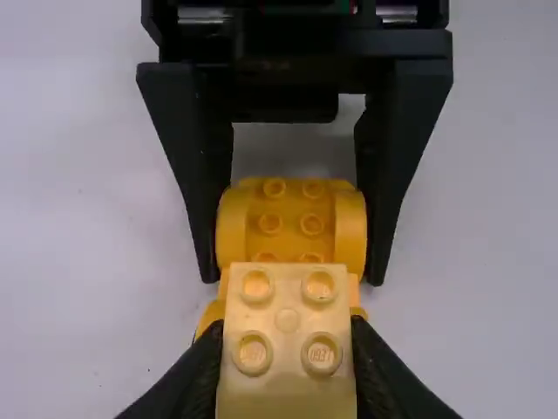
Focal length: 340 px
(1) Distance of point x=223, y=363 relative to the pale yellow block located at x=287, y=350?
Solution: 1.5 centimeters.
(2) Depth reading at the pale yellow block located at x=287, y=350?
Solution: 8.1 centimeters.
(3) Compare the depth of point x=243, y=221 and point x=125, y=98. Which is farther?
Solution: Point x=125, y=98.
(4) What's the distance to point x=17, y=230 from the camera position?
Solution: 16.7 centimeters.
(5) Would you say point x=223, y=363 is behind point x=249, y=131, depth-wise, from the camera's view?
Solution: No.
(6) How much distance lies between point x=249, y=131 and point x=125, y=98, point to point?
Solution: 8.5 centimeters.
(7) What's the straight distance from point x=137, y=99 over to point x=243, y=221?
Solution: 13.5 centimeters.
